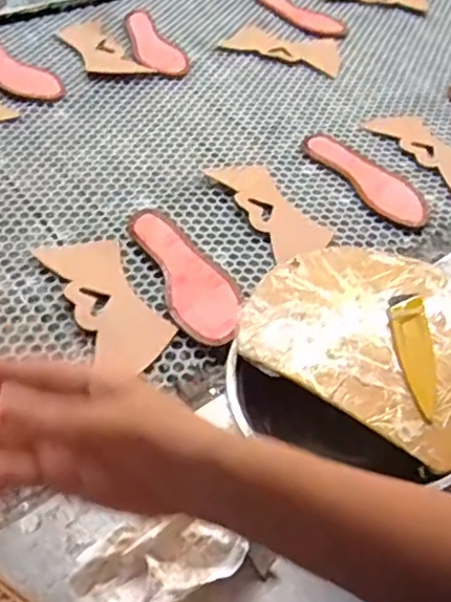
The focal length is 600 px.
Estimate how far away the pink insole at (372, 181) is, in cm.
82.4
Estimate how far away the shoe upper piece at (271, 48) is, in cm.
103.9
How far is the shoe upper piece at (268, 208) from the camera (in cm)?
76.8
